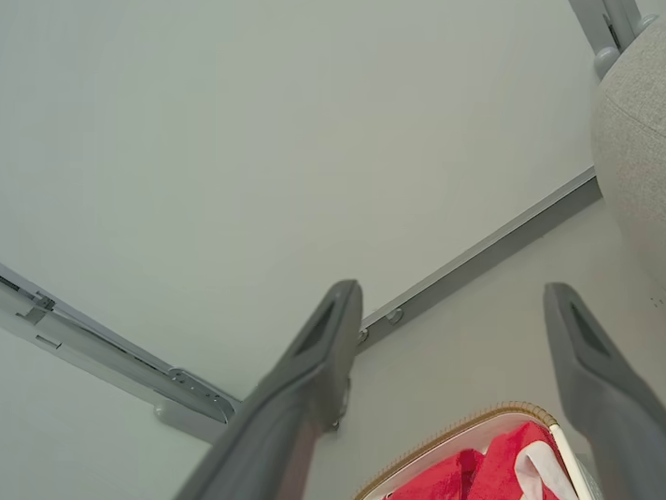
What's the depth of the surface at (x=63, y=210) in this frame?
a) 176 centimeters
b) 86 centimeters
b
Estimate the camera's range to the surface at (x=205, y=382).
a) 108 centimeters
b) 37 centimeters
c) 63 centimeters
a
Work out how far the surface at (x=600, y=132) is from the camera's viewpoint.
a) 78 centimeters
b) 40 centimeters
b
